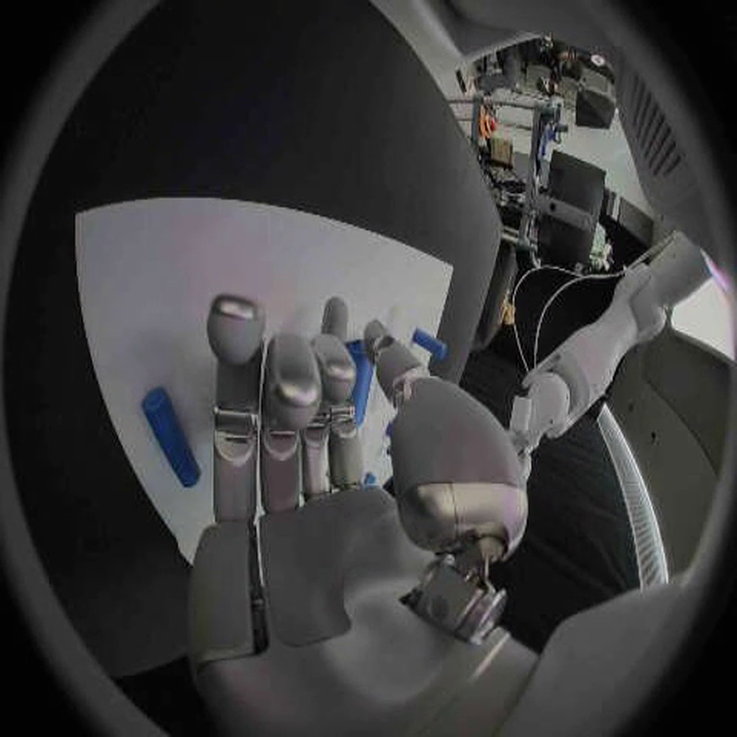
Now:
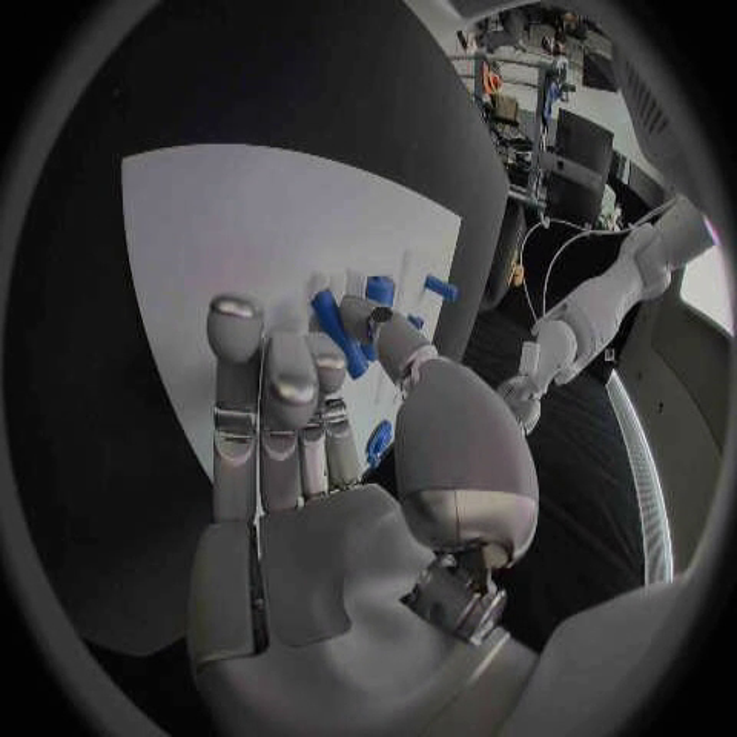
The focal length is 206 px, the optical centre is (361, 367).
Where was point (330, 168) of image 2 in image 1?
[308, 220]
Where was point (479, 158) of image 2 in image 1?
[473, 205]
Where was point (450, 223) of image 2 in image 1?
[440, 273]
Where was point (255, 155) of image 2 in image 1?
[221, 207]
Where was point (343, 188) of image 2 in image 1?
[322, 242]
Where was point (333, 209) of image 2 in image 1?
[311, 266]
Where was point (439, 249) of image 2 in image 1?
[429, 301]
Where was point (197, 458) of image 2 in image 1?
[164, 515]
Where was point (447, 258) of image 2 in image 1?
[437, 310]
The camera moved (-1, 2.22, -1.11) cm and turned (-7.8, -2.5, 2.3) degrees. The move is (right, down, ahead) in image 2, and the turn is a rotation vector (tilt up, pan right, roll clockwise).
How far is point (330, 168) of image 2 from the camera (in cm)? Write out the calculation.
Match in image 1: (308, 220)
Lens distortion: too large to triangulate
Depth by eye ≈ 11.3 cm
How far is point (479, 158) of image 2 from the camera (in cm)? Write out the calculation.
Match in image 1: (473, 205)
Lens distortion: too large to triangulate
Depth by eye ≈ 26.2 cm
